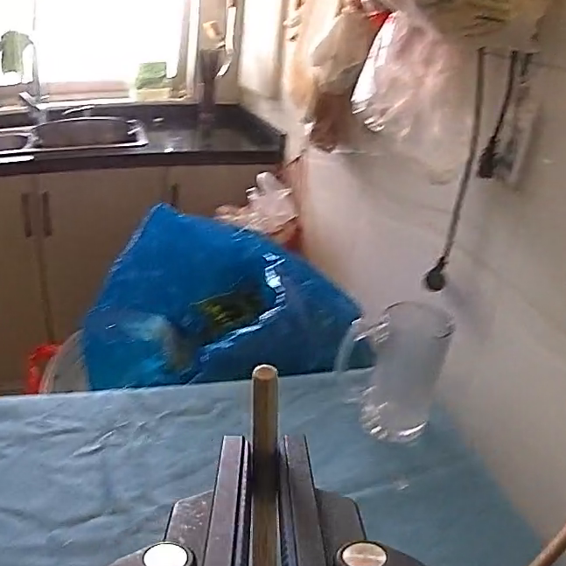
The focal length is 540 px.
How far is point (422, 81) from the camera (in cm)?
70.5
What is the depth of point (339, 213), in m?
1.188
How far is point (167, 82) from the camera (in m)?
1.884
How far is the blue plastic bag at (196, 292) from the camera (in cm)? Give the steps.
Actual span ≈ 39.8 cm
Opposite edges: (96, 299), (332, 283)
Span in the image = √((332 − 96)² + (299 − 283)²) = 237 px
Distance from the camera = focal length × actual span / span in the image = 540 × 39.8 / 237 = 90.7 cm
